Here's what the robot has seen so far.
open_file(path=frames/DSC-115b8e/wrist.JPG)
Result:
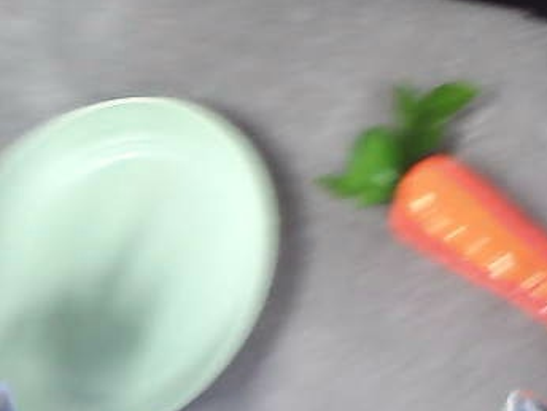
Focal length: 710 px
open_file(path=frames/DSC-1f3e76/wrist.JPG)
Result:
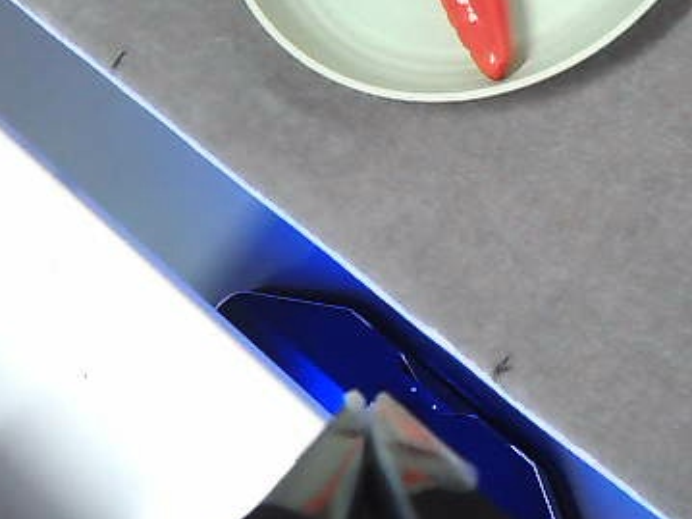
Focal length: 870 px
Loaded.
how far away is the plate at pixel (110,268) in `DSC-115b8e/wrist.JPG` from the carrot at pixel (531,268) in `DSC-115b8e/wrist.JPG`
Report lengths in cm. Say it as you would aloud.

twenty-two centimetres

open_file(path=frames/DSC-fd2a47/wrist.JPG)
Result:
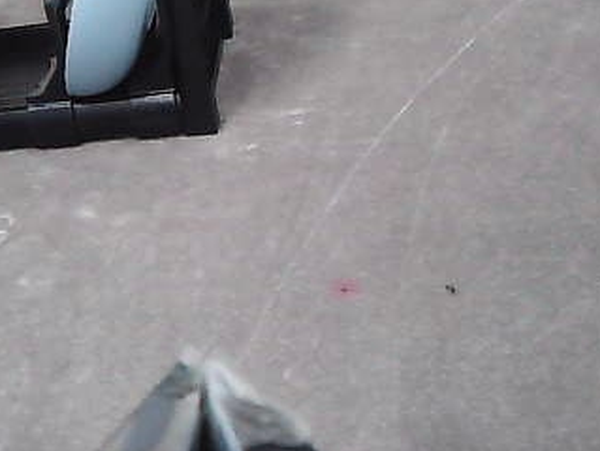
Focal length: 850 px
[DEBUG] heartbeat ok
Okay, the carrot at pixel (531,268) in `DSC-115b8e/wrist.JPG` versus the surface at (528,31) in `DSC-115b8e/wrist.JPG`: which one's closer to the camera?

the carrot at pixel (531,268) in `DSC-115b8e/wrist.JPG`

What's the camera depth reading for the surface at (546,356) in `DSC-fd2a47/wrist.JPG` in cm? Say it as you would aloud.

twenty-eight centimetres

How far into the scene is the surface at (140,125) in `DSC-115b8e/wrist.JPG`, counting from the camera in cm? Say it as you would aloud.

forty-three centimetres

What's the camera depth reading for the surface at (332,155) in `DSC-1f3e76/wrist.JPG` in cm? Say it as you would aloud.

thirty-six centimetres

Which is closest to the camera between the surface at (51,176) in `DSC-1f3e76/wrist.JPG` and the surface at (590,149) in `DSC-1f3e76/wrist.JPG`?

the surface at (590,149) in `DSC-1f3e76/wrist.JPG`

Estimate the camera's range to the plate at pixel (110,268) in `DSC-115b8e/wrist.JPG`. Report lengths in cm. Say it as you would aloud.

forty centimetres

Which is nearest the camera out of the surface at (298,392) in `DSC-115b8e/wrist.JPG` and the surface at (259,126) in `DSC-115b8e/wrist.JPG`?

the surface at (298,392) in `DSC-115b8e/wrist.JPG`

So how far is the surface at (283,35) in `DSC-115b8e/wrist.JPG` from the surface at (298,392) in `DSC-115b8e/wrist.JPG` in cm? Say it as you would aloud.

twenty-one centimetres

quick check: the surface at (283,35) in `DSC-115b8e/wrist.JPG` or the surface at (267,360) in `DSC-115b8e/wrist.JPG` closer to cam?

the surface at (267,360) in `DSC-115b8e/wrist.JPG`

